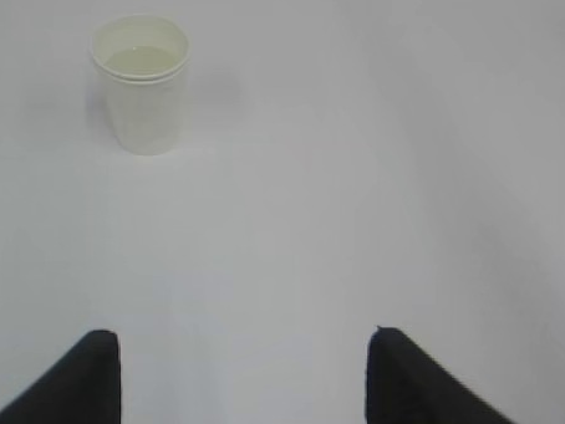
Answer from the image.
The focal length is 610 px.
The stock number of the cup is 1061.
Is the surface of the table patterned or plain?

Plain, with no pattern

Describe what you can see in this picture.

A pale, empty-looking cup stands upright on a plain whitish surface. Two dark gripper fingers reach in from the bottom edge, with open space between them. Nothing is being held.

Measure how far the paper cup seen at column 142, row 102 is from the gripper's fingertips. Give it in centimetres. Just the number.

33.5

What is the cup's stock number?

1061

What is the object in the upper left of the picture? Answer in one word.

Cup

